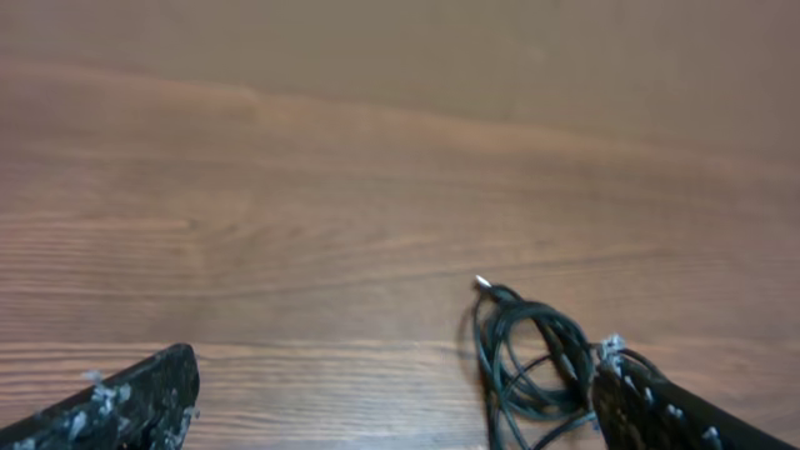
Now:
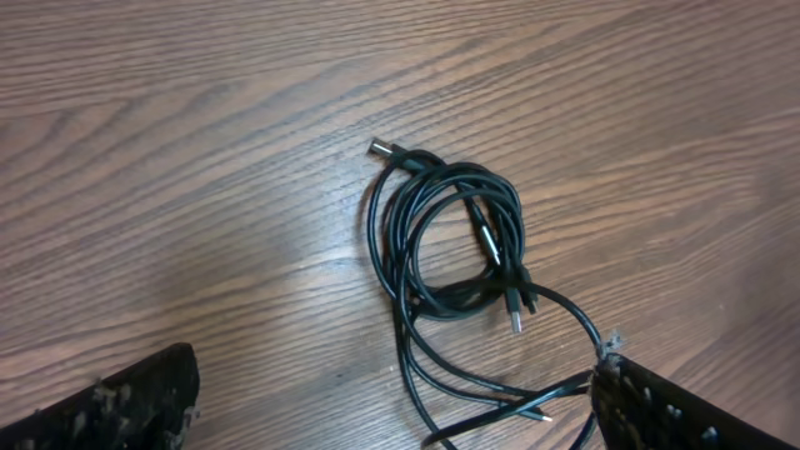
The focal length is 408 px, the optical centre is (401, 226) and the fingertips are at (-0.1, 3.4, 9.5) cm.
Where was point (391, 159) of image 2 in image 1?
[488, 294]
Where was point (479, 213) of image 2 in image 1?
[557, 345]
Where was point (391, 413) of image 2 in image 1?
out of view
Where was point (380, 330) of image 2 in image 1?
[474, 413]
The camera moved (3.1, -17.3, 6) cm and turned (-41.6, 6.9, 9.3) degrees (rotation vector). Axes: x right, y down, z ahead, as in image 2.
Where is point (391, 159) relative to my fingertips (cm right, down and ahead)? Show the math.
Same point in image 1: (488, 294)
Lens distortion: small
Corrected for the turn = (488, 294) rotated by (41.6, -6.9, -9.3) degrees = (430, -42)
Parallax in y = -42 - 159 = -201 px
Pixels from centre = -42 - 226 = -268 px
Depth = (focal length * move down - pixels from centre * move ahead) / parallax = (408 * (-17.3) - (-268) * 6) / (-201) = (-7058.4 - (-1608)) / (-201) = -5450.4 / (-201) = 27.1 cm
Right of the camera = (x - centre x) * depth / focal length = (391 - 401) * 27.1 / 408 = -0.7 cm
Down from the camera = (y - centre y) * depth / focal length = (159 - 226) * 27.1 / 408 = -4.5 cm
Offset = (right, down, depth) - fingertips = (-0.7, -4.5, 27.1) - (-0.1, 3.4, 9.5) = (-0.6, -7.9, 17.6) cm
Is that point where the fingertips would close? no
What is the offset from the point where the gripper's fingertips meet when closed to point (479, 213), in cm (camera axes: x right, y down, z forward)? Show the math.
Same point in image 1: (557, 345)
Lens distortion: small
Corrected for the turn = (557, 345) rotated by (41.6, -6.9, -9.3) degrees = (503, 10)
Parallax in y = 10 - 213 = -203 px
Pixels from centre = 10 - 226 = -216 px
Depth = (focal length * move down - pixels from centre * move ahead) / parallax = (408 * (-17.3) - (-216) * 6) / (-203) = (-7058.4 - (-1296)) / (-203) = -5762.4 / (-203) = 28.4 cm
Right of the camera = (x - centre x) * depth / focal length = (479 - 401) * 28.4 / 408 = 5.4 cm
Down from the camera = (y - centre y) * depth / focal length = (213 - 226) * 28.4 / 408 = -0.9 cm
Offset = (right, down, depth) - fingertips = (5.4, -0.9, 28.4) - (-0.1, 3.4, 9.5) = (5.5, -4.3, 18.9) cm
Is that point where the fingertips would close? no
